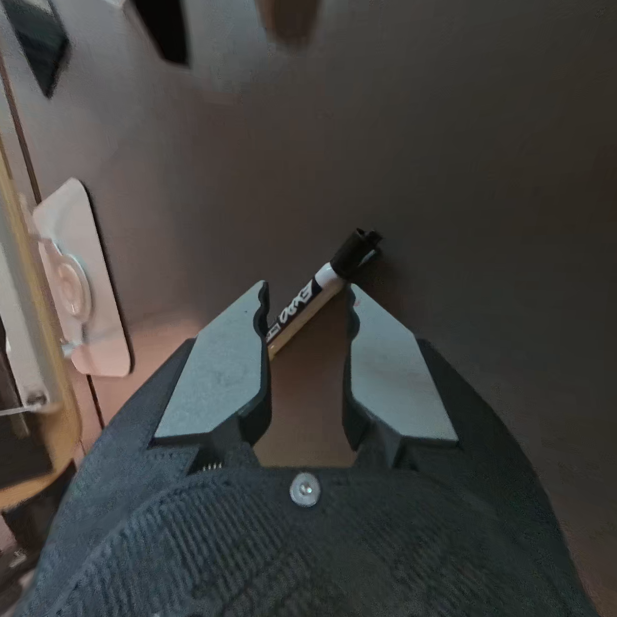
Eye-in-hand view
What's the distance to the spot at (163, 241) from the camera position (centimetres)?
~23 cm
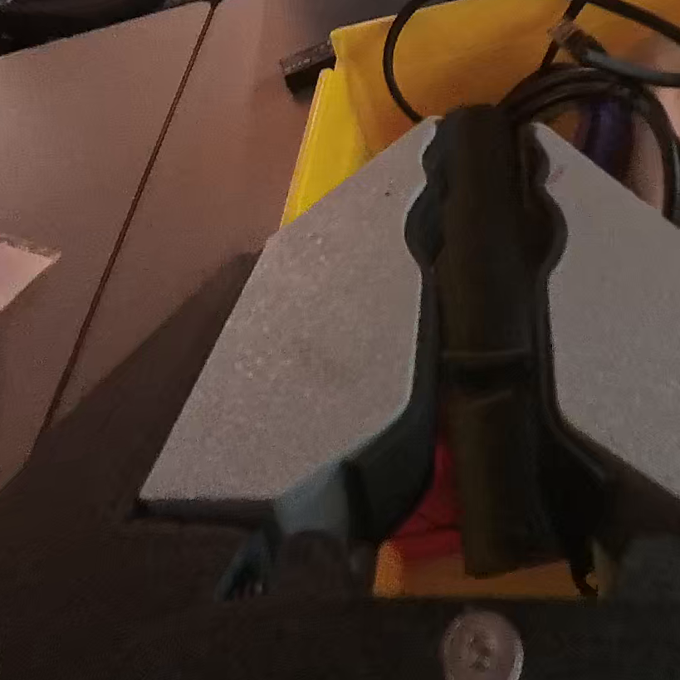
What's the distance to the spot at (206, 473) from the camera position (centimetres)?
~8 cm
